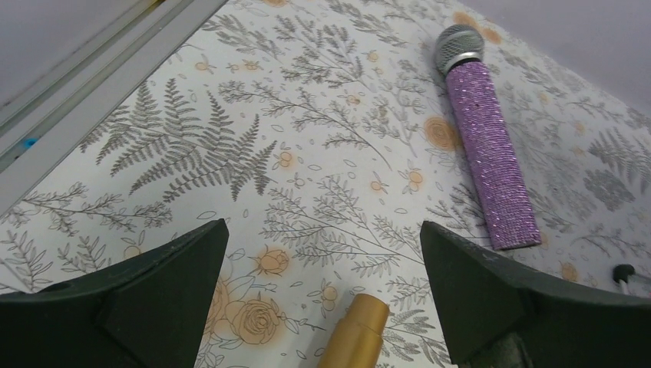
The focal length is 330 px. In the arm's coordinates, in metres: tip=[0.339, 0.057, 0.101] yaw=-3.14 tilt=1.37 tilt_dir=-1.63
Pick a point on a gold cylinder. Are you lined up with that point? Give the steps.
Gold cylinder: pixel (353, 348)
Going straight down, the gripper lands at: (284, 273)
Offset right in the image ~ 0.039 m
Offset up in the image ~ -0.046 m
Image right, in the arm's axes = (cos(yaw), sin(yaw)) = (cos(-3.14), sin(-3.14)) = (-1.000, -0.002)
Image up, in the arm's axes = (-sin(yaw), cos(yaw)) = (0.002, -1.000)
Move = offset right * image right + offset up * image up = 0.039 * (-1.000, -0.002) + (-0.046) * (0.002, -1.000) = (-0.039, 0.046) m
Target = tip + move = (0.339, 0.057) + (-0.039, 0.046) = (0.300, 0.103) m
Distance to move = sqrt((-0.039)**2 + 0.046**2) = 0.060 m
Lined up (within 0.02 m)? 0.060 >= 0.02, so no
